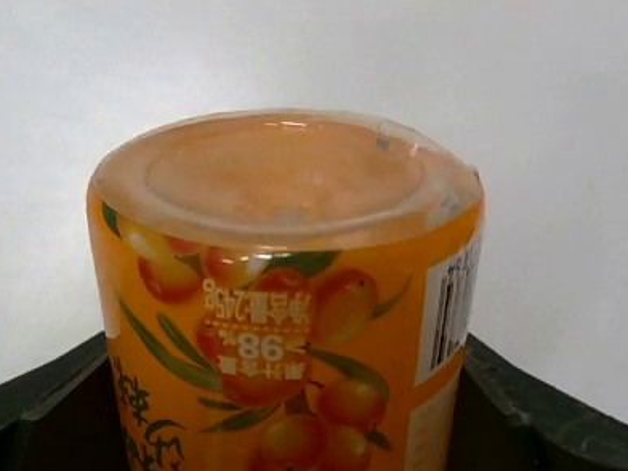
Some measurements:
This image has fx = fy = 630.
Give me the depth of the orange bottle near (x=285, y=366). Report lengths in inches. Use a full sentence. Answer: The orange bottle near (x=285, y=366) appears at a camera distance of 3.2 inches.
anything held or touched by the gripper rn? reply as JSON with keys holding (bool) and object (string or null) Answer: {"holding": true, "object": "upside-down orange bottle"}
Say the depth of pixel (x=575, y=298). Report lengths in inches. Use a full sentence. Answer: Measured from the camera, pixel (x=575, y=298) is 12.0 inches away.
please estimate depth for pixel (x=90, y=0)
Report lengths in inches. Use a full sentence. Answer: The picture puts pixel (x=90, y=0) at a depth of 11.2 inches.
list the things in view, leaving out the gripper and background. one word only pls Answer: Bottle
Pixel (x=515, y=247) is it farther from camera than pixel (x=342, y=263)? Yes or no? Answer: yes
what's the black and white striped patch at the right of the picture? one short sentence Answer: It's a barcode printed on the label.
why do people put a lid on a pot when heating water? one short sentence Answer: The lid keeps heat in, so the water boils sooner.
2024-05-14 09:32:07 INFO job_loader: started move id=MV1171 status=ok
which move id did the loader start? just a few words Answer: Move id MV1171
